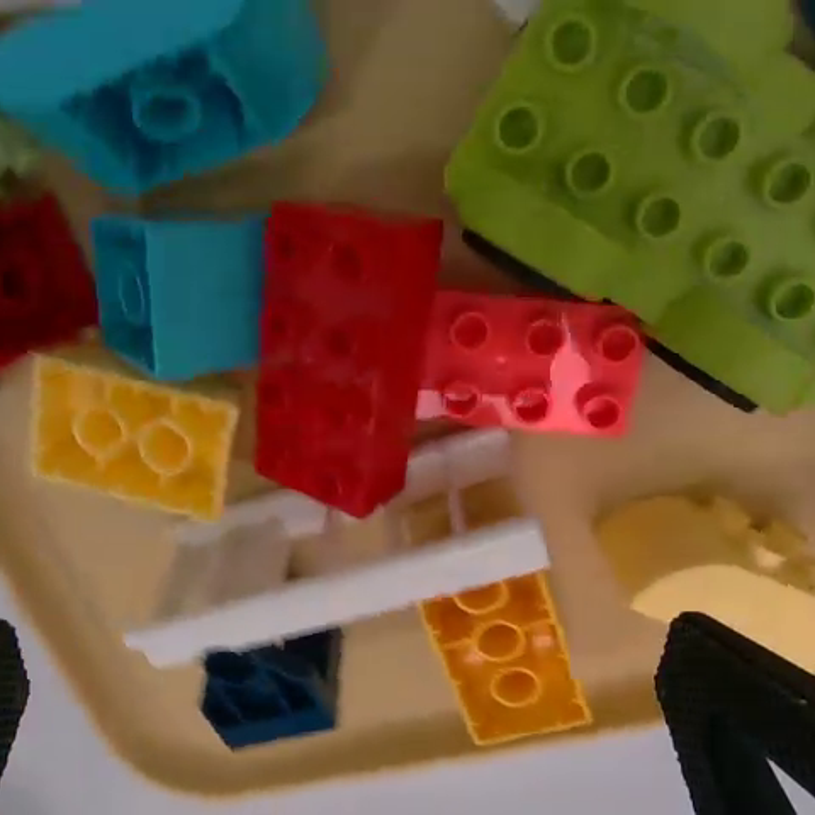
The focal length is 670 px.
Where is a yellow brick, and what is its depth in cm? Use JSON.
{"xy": [131, 435], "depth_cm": 15.4}
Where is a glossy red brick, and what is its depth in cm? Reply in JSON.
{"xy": [347, 357], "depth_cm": 13.5}
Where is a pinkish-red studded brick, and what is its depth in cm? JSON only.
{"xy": [530, 360], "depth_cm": 14.9}
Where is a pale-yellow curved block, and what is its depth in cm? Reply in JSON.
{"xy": [734, 579], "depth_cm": 15.0}
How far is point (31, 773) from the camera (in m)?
0.241
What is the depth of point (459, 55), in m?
0.140
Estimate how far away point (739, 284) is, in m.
0.128
